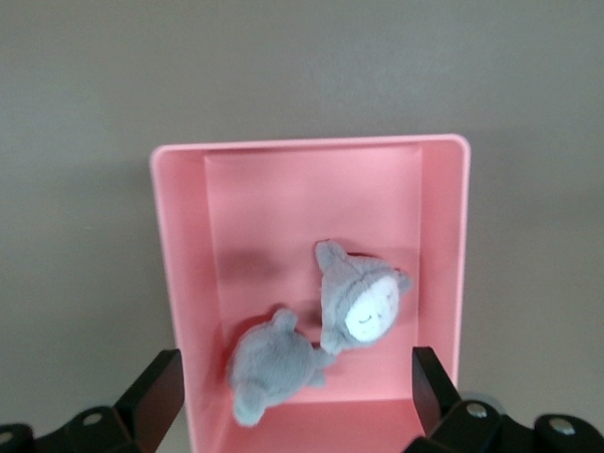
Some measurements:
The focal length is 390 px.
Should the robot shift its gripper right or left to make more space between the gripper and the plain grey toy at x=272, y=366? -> right
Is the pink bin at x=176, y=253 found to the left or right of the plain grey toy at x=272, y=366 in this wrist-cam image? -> left
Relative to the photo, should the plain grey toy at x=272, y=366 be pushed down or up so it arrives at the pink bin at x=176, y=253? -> up
